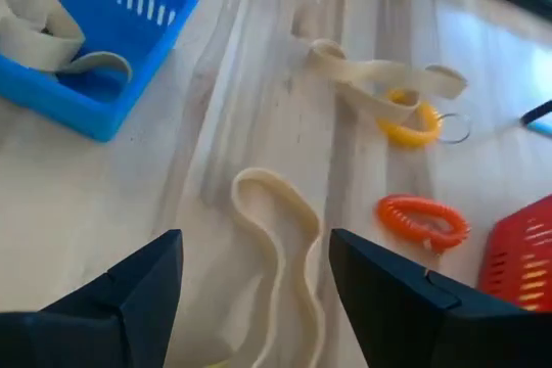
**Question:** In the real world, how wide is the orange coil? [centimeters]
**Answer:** 3cm

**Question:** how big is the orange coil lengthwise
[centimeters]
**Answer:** 6cm

